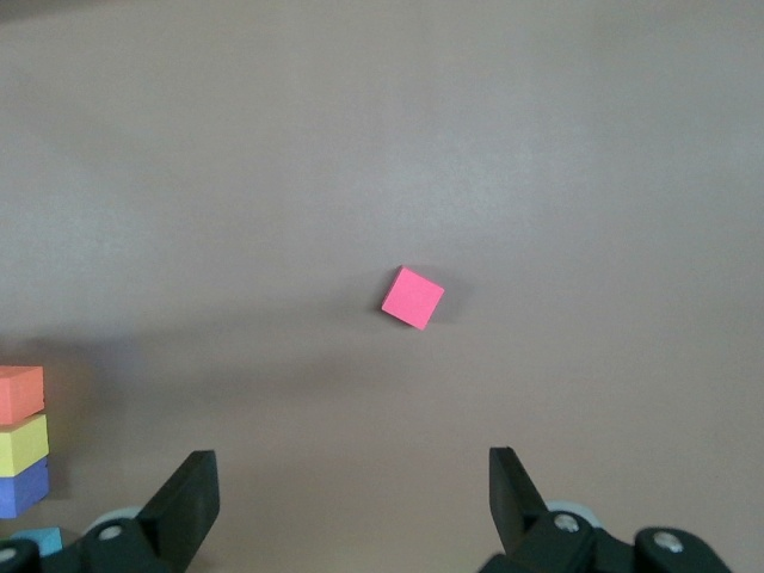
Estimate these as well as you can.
The distance from the camera to the red-pink block near column 412, row 299 is 58 centimetres.
Horizontally, the red-pink block near column 412, row 299 is offset from the gripper to the right.
